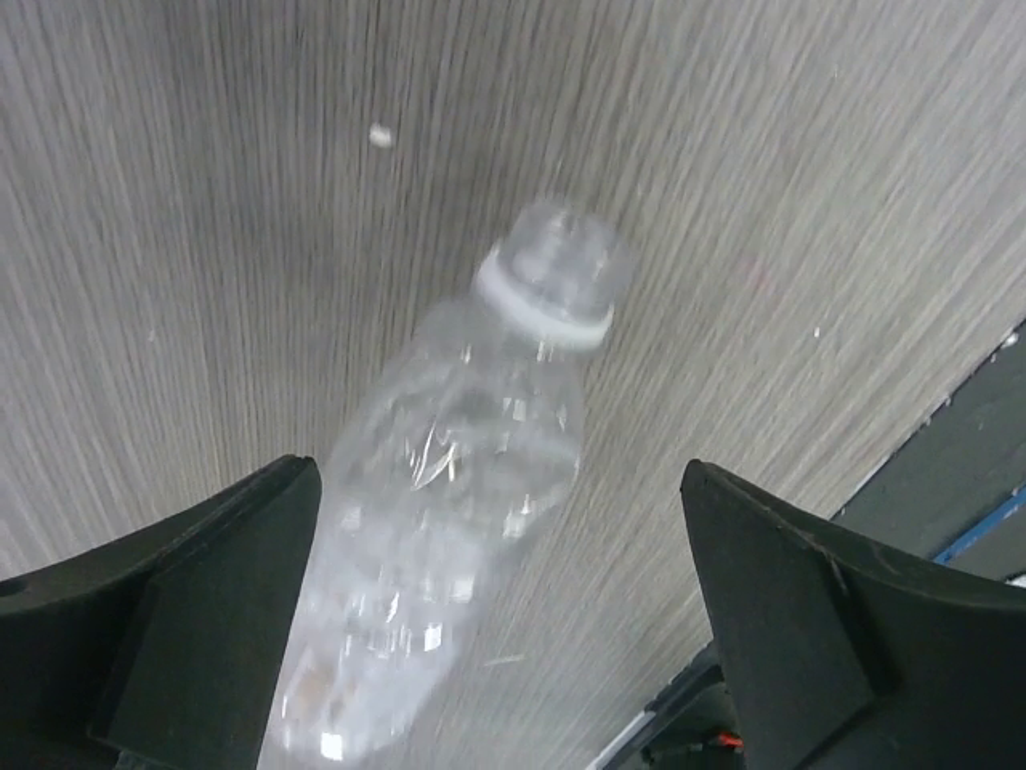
1. Determine the physical width of the white cap near (553, 279). Measure in centimetres. A rough figure will do. Tell me briefly.
In reality, the white cap near (553, 279) is 4 centimetres wide.
